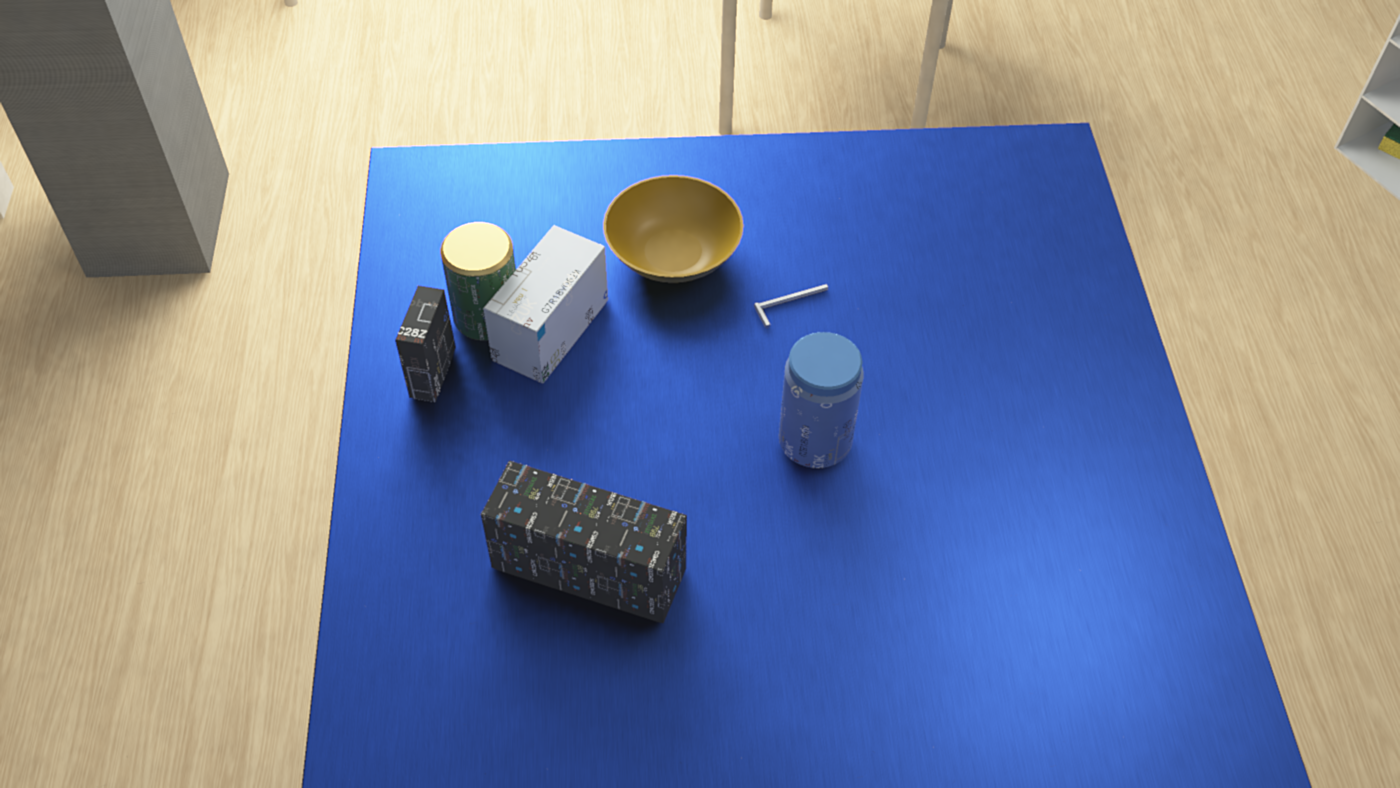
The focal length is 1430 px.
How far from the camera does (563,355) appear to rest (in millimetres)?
1506

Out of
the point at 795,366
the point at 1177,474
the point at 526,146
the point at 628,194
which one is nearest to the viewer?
the point at 795,366

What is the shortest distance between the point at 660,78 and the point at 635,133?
17.5cm

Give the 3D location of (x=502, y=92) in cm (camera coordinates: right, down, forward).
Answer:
(-40.8, -62.3, 296.4)

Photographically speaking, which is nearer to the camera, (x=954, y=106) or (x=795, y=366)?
(x=795, y=366)

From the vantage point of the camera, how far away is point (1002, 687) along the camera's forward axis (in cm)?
128.5

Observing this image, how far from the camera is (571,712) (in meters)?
1.27

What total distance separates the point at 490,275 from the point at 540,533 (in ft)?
1.00

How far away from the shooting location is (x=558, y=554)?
1286 mm

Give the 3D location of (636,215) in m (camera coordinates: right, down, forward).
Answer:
(-0.071, -0.200, 1.609)

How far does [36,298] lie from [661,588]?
181.6 cm

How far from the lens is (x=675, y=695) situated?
50.26 inches

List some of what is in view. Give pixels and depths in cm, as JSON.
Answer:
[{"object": "can", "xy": [475, 272], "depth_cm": 143.4}]

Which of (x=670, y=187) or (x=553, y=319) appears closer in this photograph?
(x=553, y=319)

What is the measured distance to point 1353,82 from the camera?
301.4 cm

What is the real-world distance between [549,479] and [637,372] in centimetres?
23.2

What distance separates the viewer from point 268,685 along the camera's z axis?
2.15 m

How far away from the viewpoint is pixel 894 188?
5.467 ft
